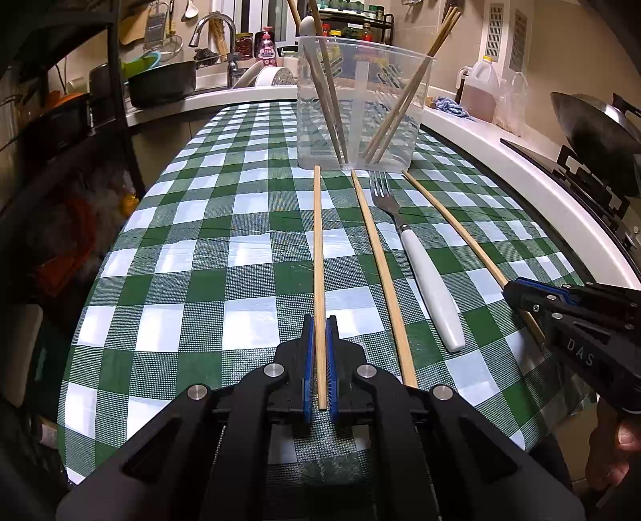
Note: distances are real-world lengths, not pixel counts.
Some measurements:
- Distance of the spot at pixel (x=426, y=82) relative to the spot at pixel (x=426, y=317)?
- They're about 0.248 meters apart.
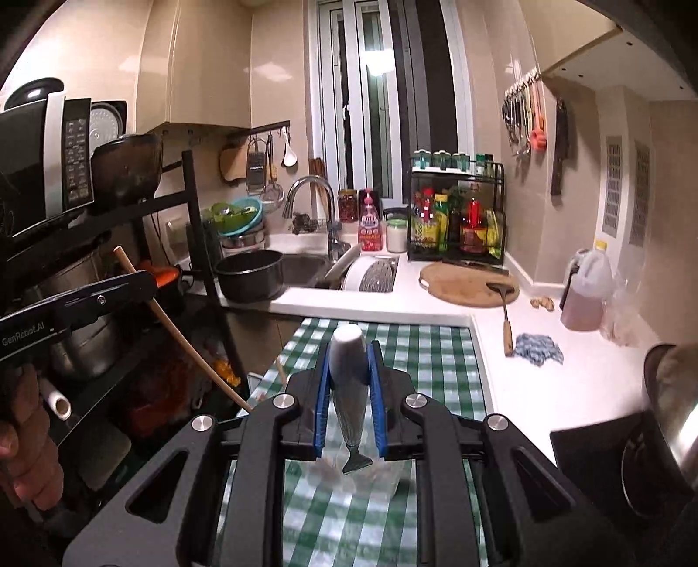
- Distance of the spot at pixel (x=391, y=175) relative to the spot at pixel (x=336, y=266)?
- They're about 0.573 meters apart.
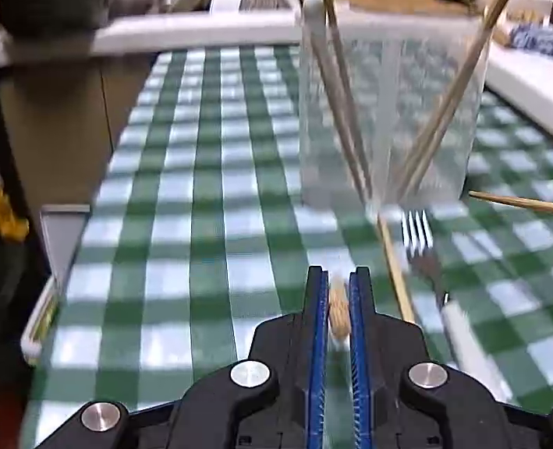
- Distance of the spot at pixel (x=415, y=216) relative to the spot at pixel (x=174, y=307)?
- They're about 0.205 meters apart.
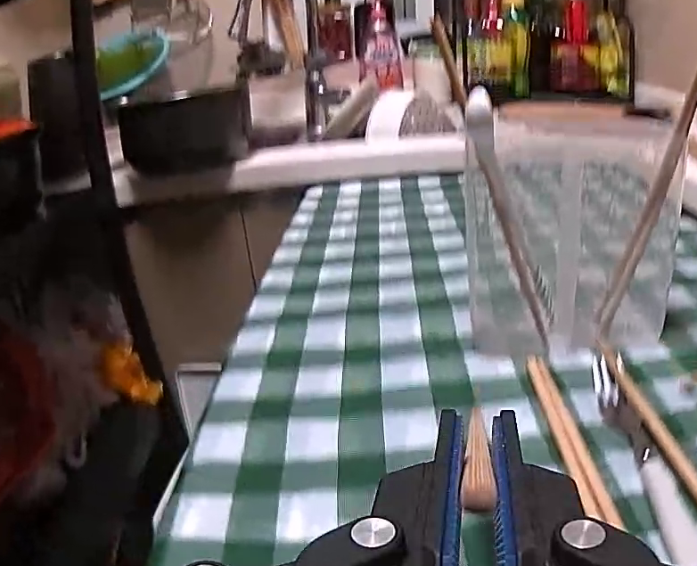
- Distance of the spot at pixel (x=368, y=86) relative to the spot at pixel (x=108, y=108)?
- They're about 0.612 meters apart.
